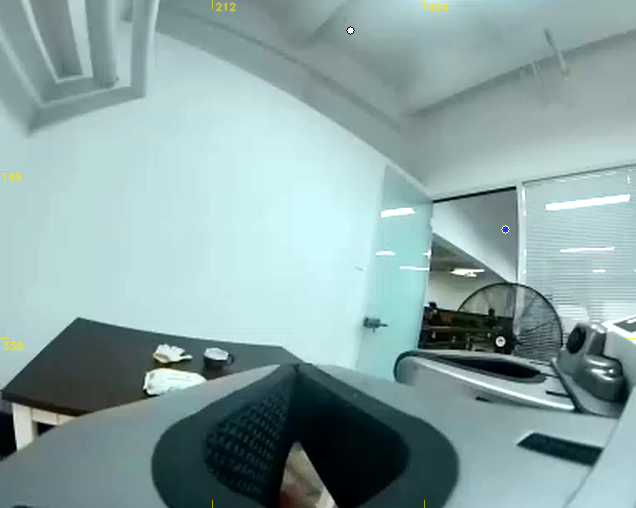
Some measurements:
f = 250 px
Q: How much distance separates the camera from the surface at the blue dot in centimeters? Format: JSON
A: {"estimate_cm": 288}
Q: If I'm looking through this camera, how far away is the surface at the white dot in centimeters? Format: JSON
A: {"estimate_cm": 219}
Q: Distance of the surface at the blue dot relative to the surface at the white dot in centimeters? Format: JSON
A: {"estimate_cm": 302}
